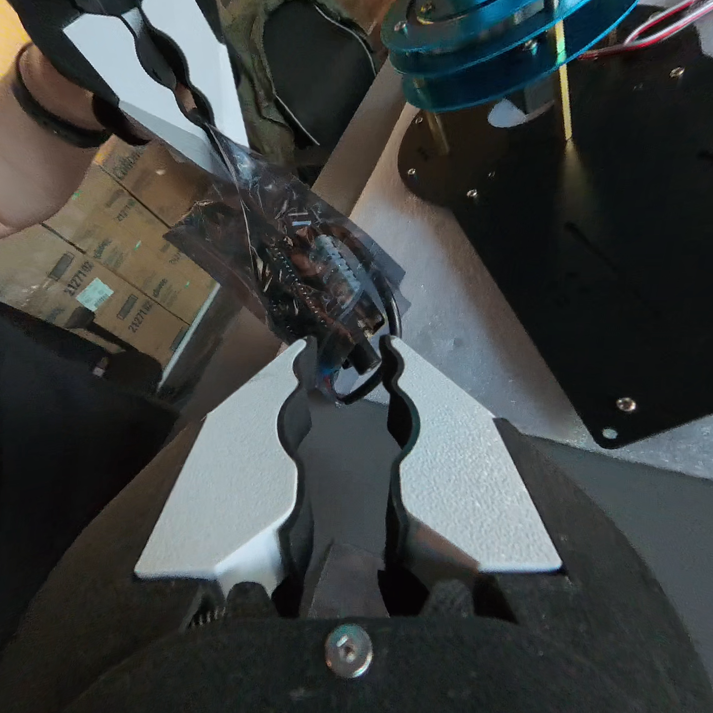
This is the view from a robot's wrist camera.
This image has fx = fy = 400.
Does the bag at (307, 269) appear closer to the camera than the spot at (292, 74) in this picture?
yes

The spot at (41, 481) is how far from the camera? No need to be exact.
roughly 9 in

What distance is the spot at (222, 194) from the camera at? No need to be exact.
roughly 8 in

